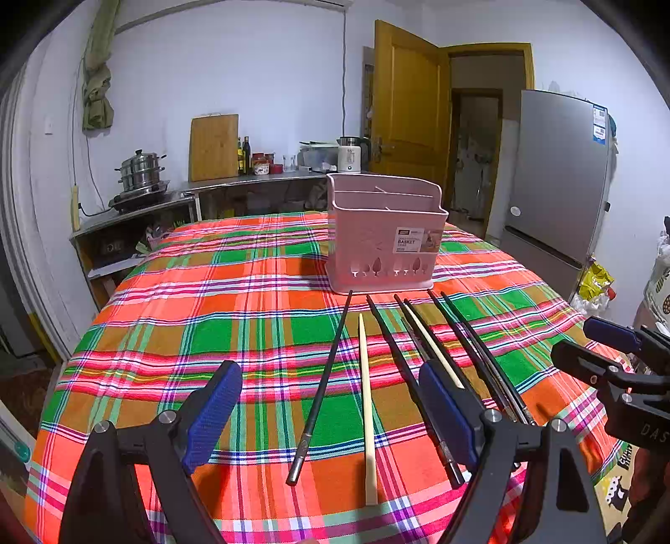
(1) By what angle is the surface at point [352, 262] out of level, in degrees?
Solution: 89°.
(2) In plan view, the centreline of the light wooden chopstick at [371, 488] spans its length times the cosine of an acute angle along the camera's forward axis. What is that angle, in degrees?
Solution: 4°.
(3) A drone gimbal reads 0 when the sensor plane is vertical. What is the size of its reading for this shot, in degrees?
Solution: 29°.
